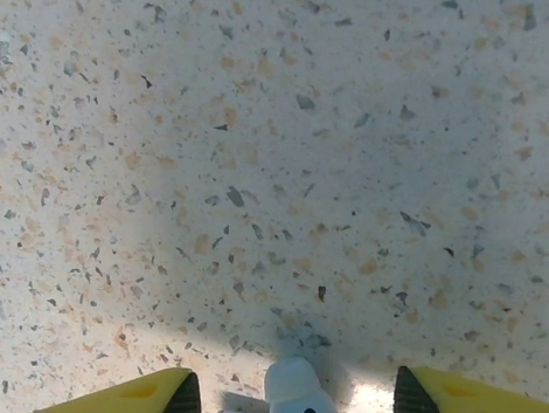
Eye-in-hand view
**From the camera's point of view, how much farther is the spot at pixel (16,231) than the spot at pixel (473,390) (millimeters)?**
52 millimeters

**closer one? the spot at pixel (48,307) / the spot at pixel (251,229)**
the spot at pixel (251,229)

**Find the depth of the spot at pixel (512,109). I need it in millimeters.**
86 millimeters

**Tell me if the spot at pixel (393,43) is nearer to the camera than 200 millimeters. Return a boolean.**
true

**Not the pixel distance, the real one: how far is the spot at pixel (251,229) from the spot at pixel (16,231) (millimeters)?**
69 millimeters

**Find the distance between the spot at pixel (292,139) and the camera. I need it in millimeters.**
100 millimeters

